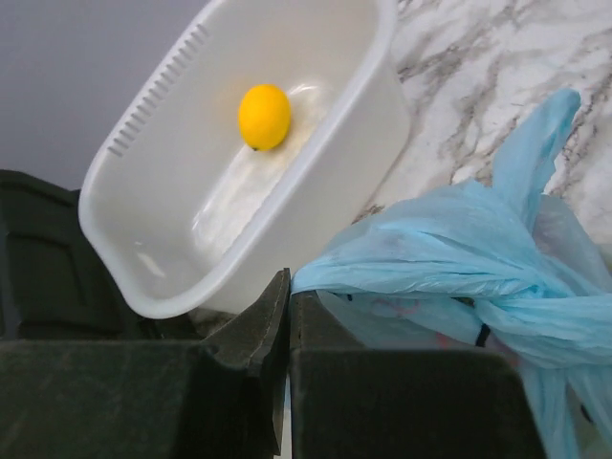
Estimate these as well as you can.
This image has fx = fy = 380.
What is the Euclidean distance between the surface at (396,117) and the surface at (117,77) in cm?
38.8
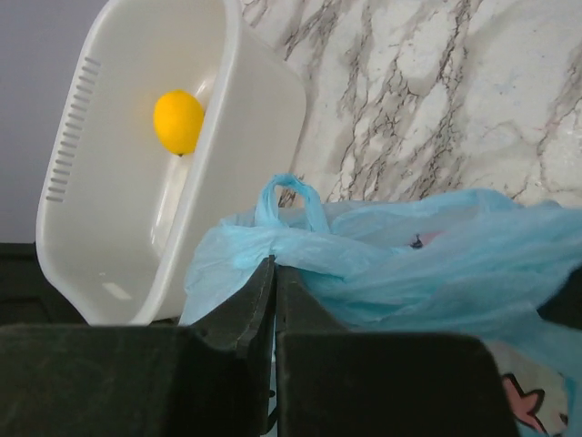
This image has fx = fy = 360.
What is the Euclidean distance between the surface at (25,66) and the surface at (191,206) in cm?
37.9
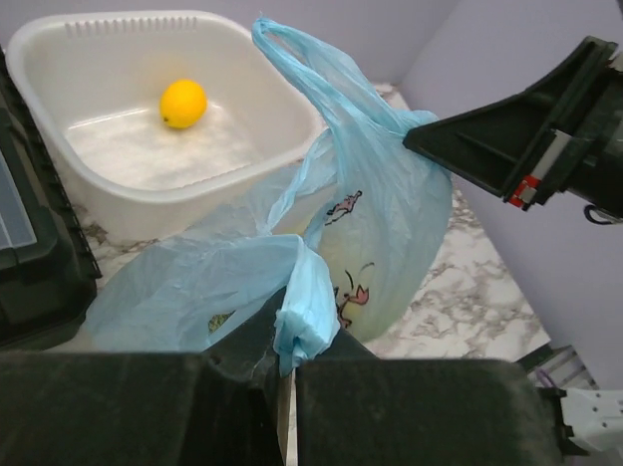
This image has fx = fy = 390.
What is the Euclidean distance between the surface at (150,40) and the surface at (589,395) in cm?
75.1
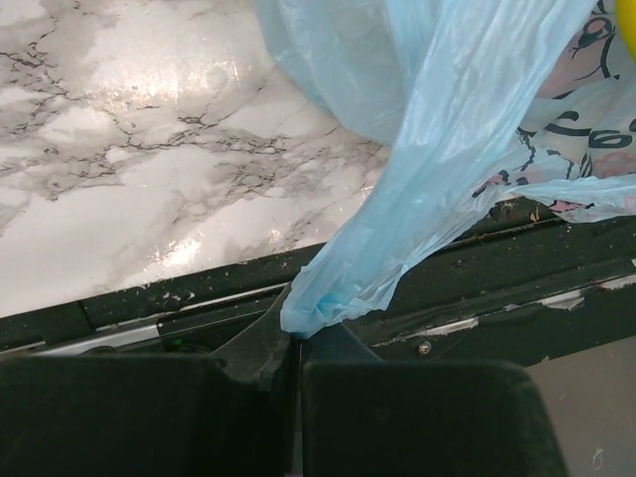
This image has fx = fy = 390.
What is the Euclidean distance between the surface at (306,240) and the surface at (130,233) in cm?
12.2
